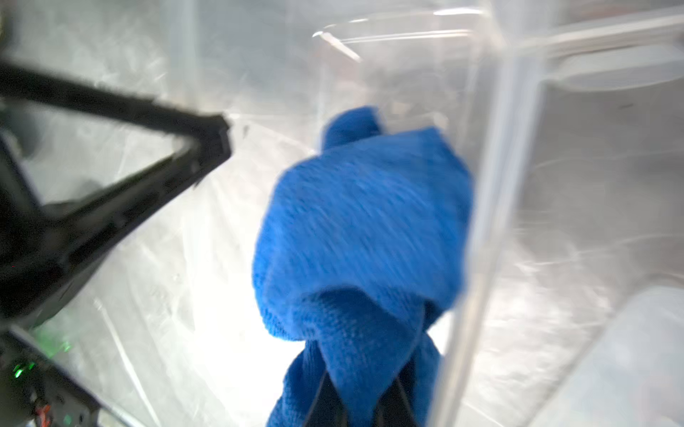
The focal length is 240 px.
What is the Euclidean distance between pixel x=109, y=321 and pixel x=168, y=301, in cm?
Approximately 9.0 cm.
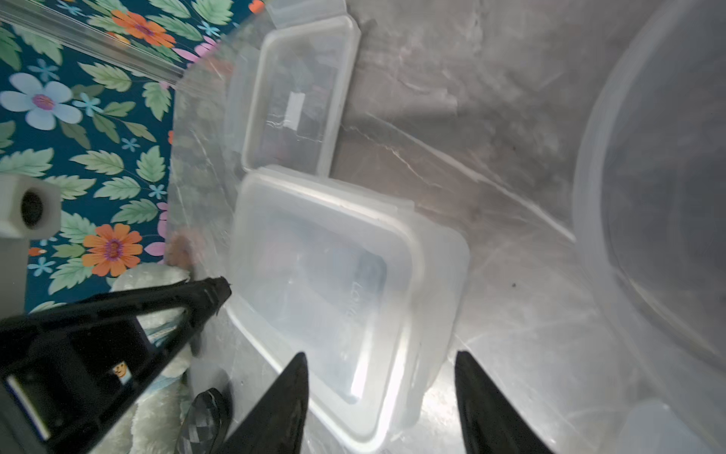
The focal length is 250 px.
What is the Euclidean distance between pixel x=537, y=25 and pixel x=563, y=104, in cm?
Approximately 5.2 cm.
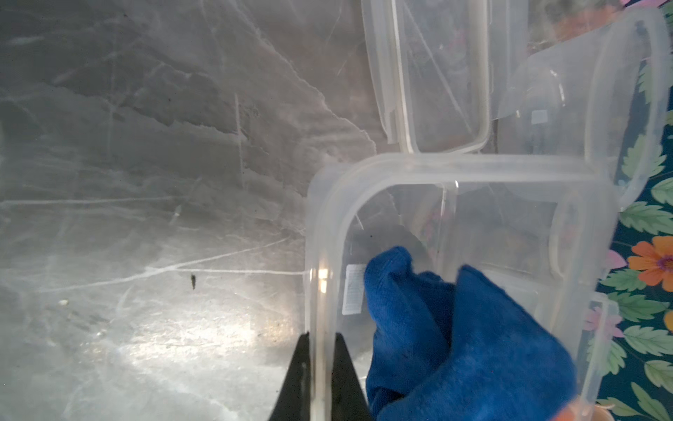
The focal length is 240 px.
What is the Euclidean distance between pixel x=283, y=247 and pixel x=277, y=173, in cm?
Approximately 4.5 cm.
